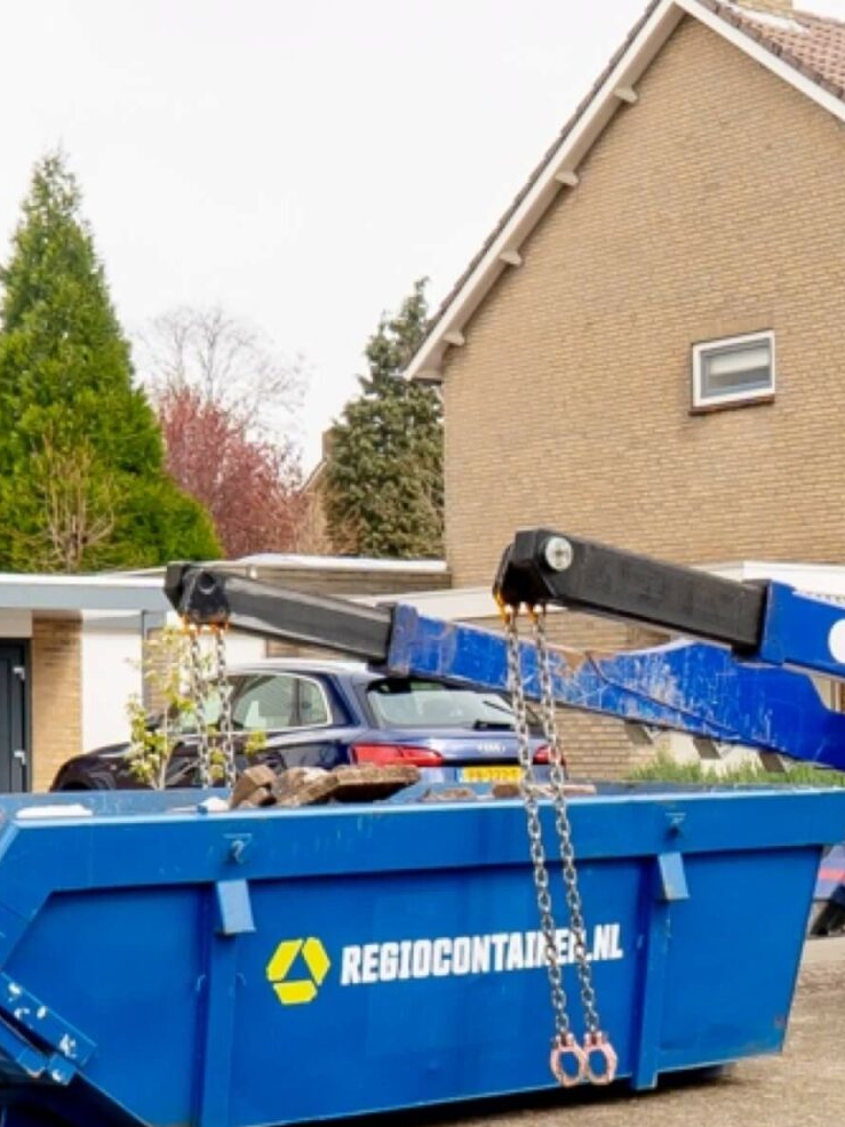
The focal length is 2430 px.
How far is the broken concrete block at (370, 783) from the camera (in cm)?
835.9
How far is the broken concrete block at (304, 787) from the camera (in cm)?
824.2
